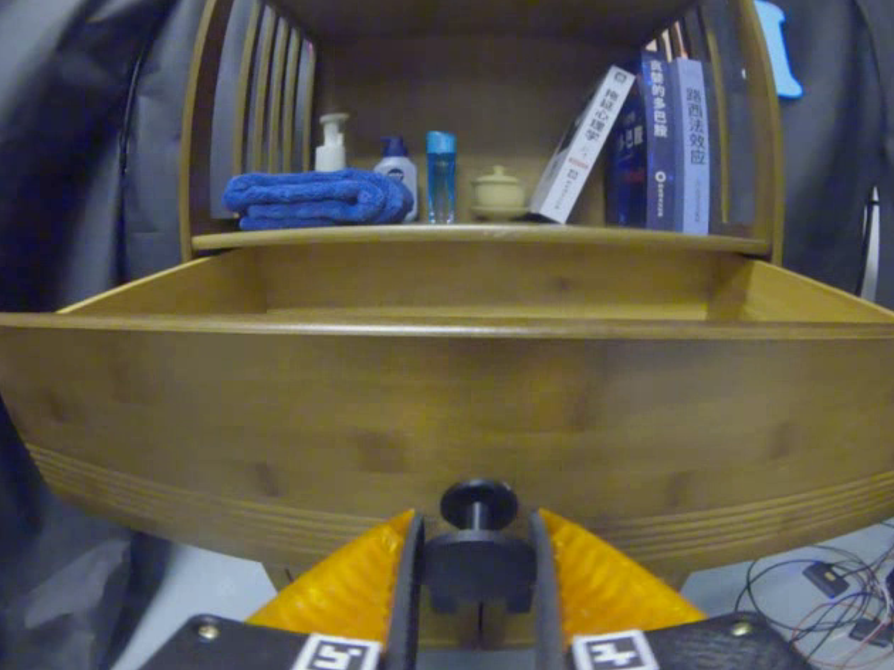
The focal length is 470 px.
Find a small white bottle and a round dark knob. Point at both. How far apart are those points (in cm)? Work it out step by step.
Small white bottle: pixel (392, 141), depth ≈ 59.2 cm
Round dark knob: pixel (480, 503), depth ≈ 14.8 cm
Gap in the image plane ≈ 40.7 cm
Depth gap = 59.2 - 14.8 = 44.4 cm
Distance = sqrt(gap in the image plane^2 + depth gap^2) = sqrt(40.7^2 + 44.4^2) = 60.2 cm
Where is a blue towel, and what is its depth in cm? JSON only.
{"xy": [317, 198], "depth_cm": 39.6}
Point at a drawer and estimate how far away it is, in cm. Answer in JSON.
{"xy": [260, 399], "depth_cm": 14.7}
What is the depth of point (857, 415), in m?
0.151
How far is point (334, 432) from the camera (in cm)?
15.1
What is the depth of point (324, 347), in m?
0.142
